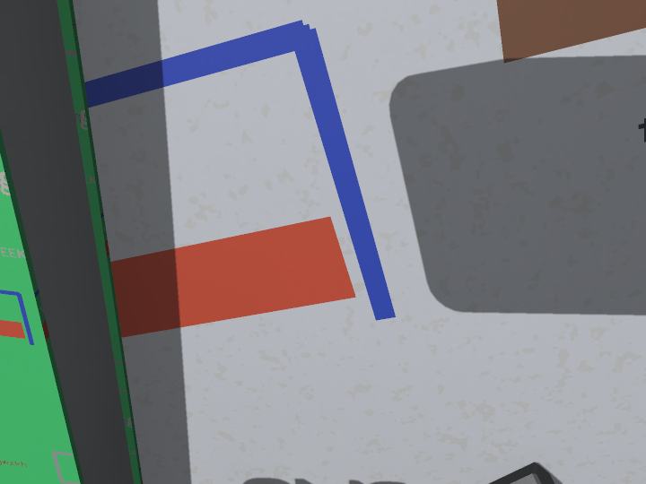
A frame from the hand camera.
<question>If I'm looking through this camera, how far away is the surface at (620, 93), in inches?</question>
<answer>Around 3in.</answer>
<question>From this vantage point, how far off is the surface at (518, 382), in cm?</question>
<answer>Around 10cm.</answer>
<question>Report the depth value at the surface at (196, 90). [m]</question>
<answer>Around 0.08m.</answer>
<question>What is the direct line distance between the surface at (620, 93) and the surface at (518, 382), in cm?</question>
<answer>Around 5cm.</answer>
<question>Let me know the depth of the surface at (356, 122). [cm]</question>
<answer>Around 8cm.</answer>
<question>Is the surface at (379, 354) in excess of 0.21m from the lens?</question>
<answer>No.</answer>
